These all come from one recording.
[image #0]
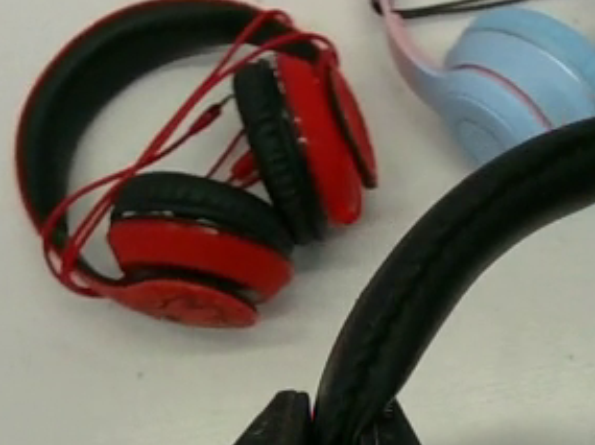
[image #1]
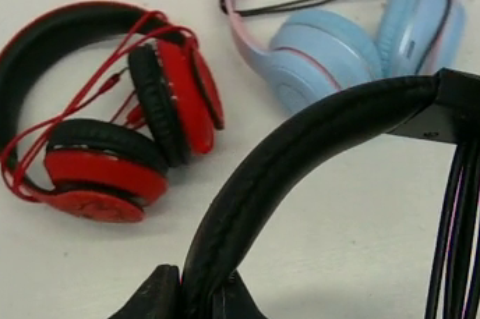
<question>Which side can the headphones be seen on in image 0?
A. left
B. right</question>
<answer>A</answer>
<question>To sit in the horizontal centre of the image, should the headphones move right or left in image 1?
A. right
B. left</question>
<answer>A</answer>
